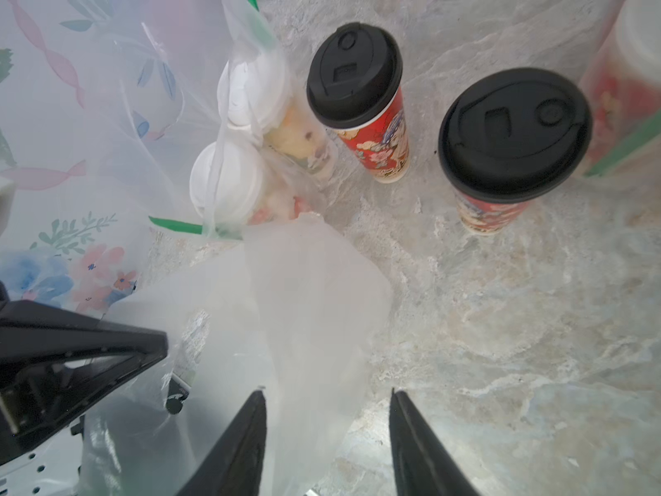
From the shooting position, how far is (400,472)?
0.272 feet

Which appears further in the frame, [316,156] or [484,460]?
[316,156]

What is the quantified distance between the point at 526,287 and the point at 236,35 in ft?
1.175

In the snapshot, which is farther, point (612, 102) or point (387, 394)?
point (387, 394)

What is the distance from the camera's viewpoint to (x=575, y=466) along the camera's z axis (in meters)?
0.267

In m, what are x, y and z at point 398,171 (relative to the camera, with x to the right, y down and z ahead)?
(0.092, -0.096, 0.372)

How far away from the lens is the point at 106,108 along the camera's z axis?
0.245 m

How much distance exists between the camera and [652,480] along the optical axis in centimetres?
24.5

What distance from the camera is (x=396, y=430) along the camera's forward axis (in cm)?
8.5

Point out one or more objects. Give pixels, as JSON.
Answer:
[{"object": "film", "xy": [292, 301]}]

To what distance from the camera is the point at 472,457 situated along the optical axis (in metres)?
0.303

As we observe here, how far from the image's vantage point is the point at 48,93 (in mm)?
459

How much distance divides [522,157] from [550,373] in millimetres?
236

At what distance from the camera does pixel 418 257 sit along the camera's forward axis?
365 mm

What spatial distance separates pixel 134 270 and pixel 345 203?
536mm

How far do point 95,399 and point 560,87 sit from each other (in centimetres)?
33.3

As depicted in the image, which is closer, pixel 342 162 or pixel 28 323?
pixel 28 323

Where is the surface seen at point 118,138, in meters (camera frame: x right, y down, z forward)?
(-0.188, -0.091, 0.248)
